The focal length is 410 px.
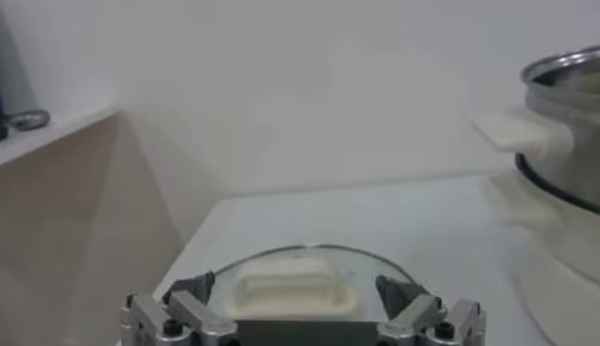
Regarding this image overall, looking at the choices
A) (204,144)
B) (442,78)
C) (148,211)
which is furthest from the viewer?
(148,211)

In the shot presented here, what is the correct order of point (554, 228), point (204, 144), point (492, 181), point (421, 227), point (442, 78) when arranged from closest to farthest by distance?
1. point (554, 228)
2. point (492, 181)
3. point (421, 227)
4. point (442, 78)
5. point (204, 144)

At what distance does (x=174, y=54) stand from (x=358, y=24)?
32.7 cm

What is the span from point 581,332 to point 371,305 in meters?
0.189

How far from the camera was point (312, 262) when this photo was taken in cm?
40.6

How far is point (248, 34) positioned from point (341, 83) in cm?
17.8

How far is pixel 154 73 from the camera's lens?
750 mm

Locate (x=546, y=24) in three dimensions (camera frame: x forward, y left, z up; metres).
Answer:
(0.637, -0.371, 0.223)

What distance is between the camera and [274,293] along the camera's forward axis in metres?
0.418

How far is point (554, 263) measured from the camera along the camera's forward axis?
318 millimetres

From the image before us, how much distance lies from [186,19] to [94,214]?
467 millimetres

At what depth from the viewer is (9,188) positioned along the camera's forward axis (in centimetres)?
89.3

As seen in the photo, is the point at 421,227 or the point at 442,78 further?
the point at 442,78

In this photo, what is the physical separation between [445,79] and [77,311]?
0.976m

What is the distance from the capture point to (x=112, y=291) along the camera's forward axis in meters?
0.941

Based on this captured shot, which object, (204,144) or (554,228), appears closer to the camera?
(554,228)

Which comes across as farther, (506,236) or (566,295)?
(506,236)

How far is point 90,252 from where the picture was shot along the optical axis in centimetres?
91.3

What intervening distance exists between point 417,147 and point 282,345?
61.2 centimetres

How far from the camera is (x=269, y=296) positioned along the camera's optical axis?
419mm

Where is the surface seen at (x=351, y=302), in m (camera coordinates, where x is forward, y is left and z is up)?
(0.403, -0.050, -0.127)

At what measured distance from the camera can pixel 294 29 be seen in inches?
27.13

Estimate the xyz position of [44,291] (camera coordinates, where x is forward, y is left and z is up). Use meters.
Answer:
(0.979, 0.632, -0.292)
